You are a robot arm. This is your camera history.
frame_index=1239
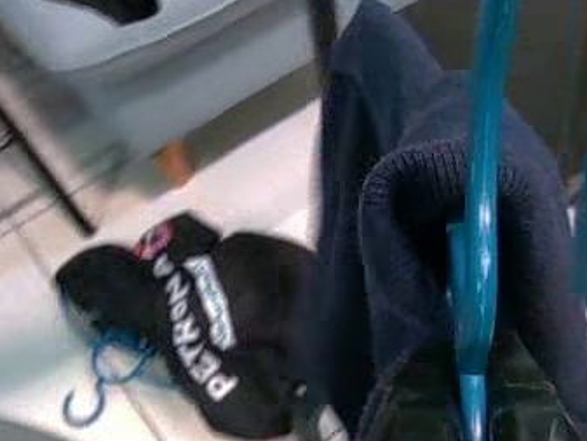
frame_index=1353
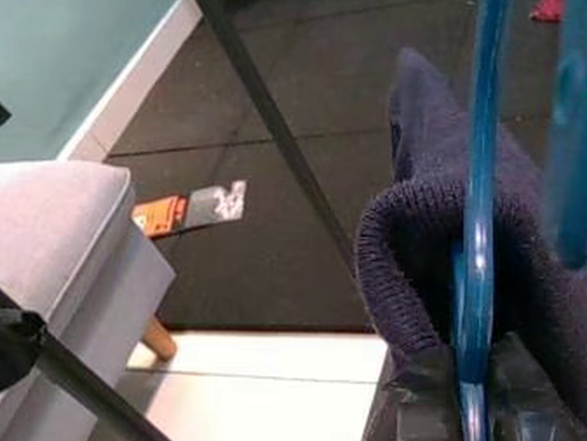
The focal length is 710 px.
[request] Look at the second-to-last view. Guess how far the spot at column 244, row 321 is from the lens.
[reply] 0.840 meters.
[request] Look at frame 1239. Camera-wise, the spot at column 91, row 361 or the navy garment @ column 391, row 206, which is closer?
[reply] The navy garment @ column 391, row 206.
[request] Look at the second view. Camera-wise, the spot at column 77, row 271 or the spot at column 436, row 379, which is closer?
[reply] The spot at column 436, row 379.
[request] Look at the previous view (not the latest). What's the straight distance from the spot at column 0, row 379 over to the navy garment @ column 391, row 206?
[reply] 0.895 meters.
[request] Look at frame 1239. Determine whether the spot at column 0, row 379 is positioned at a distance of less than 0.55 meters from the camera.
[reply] Nope.
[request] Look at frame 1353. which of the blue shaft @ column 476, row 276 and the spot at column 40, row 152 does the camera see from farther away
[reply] The spot at column 40, row 152.
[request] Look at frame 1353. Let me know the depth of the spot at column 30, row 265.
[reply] 0.815 meters.
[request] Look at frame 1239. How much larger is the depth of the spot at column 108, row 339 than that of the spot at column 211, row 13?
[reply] 0.135 meters.
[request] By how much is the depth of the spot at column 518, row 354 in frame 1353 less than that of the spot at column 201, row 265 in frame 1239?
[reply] 0.794 meters.
